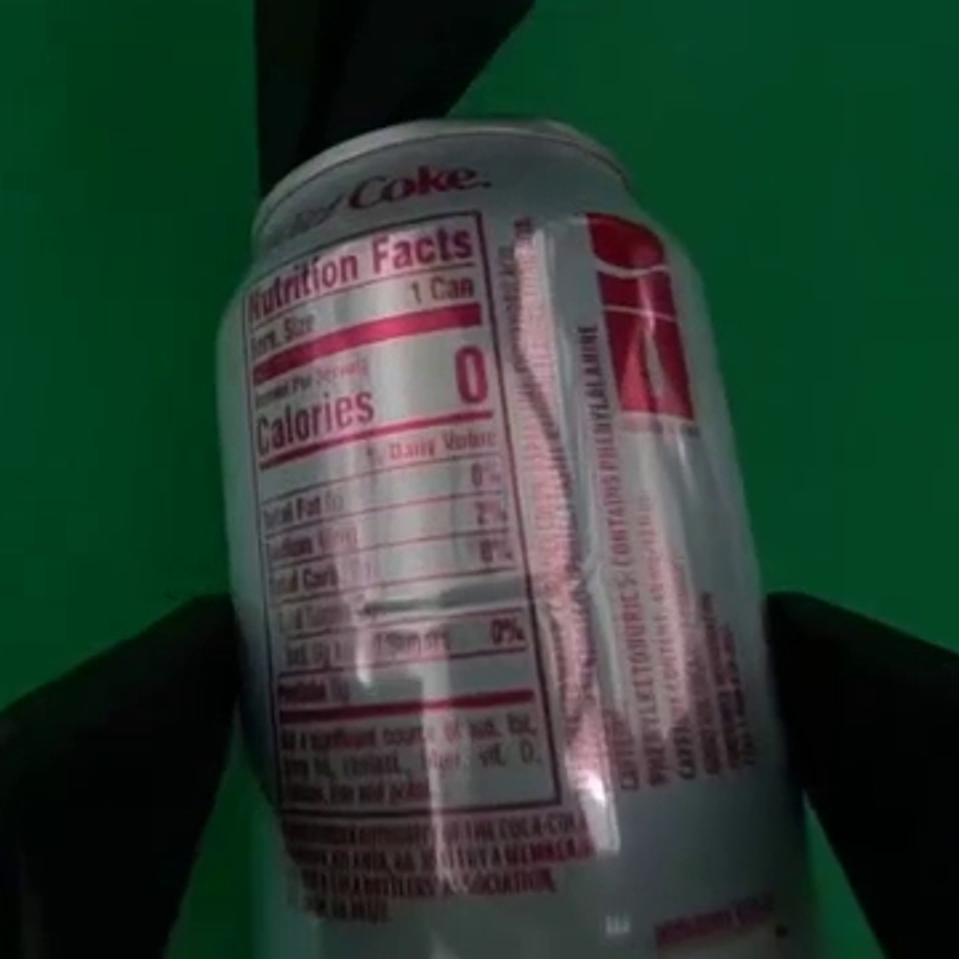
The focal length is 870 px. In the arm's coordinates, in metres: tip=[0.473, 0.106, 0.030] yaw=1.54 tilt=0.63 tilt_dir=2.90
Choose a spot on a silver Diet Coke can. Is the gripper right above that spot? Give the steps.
Silver Diet Coke can: at (504, 534)
Where the gripper would land: (493, 638)
Error right in the picture ≈ -0.006 m
Error up in the picture ≈ 0.007 m
Picture right, in the arm's axes = (cos(yaw), sin(yaw)) = (cos(1.54), sin(1.54)) = (0.031, 1.000)
Picture up, in the arm's axes = (-sin(yaw), cos(yaw)) = (-1.000, 0.031)
Move = error right × picture right + error up × picture up = -0.006 × (0.031, 1.000) + 0.007 × (-1.000, 0.031) = (-0.007, -0.006) m
New position = tip + move = (0.473, 0.106) + (-0.007, -0.006) = (0.466, 0.100) m
Length of the move = √((-0.007)² + (-0.006)²) = 0.009 m
Lined up (within 0.02 m)? 0.009 < 0.02, so yes
